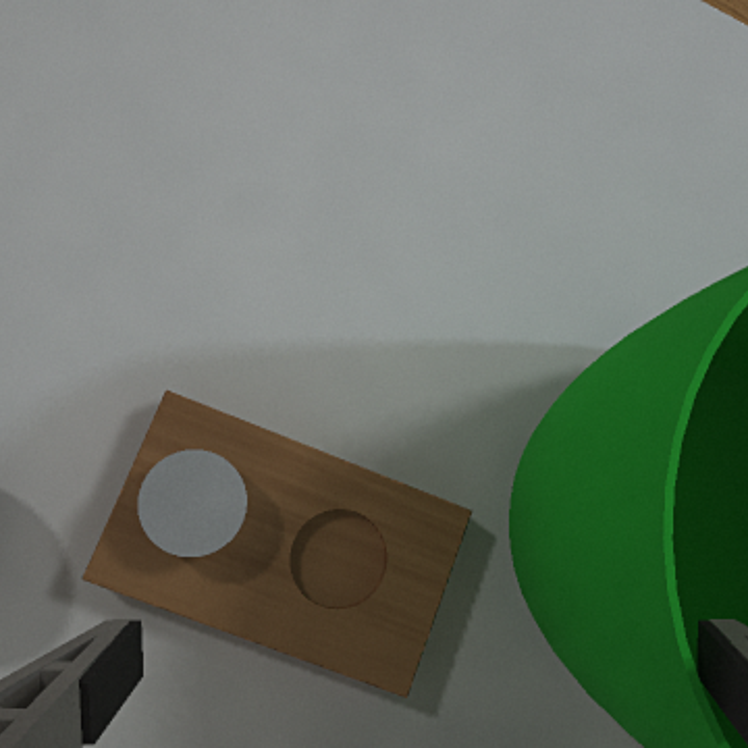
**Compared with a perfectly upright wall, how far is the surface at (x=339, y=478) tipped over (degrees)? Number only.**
90

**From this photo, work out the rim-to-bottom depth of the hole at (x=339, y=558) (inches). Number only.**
0.2

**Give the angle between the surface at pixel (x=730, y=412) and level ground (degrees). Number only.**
0

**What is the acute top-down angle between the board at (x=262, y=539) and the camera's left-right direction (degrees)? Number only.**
21

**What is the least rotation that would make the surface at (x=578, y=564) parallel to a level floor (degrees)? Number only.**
88

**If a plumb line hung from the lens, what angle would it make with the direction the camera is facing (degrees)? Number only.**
12

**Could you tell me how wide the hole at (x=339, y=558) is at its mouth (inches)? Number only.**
1.1

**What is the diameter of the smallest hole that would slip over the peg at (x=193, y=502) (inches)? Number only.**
1.1

